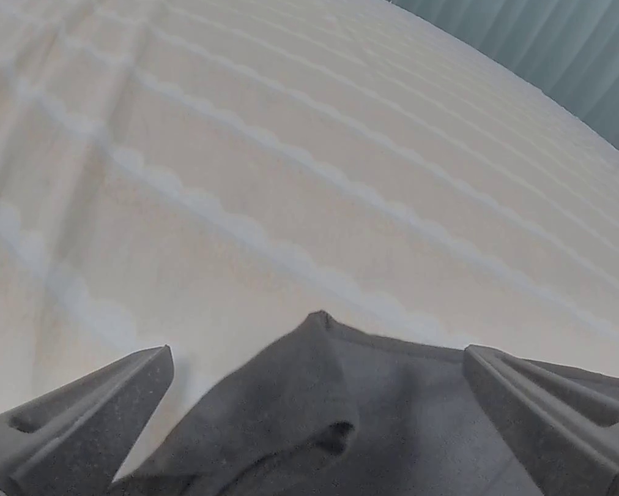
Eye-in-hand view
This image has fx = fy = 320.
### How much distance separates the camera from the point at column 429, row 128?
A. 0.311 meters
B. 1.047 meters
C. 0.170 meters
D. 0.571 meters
A

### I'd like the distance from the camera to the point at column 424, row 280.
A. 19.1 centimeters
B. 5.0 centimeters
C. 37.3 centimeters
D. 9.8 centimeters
A

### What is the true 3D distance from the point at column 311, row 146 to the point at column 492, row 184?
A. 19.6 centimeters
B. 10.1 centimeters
A

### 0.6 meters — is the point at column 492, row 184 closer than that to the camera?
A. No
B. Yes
B

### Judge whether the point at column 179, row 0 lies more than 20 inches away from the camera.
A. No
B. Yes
A

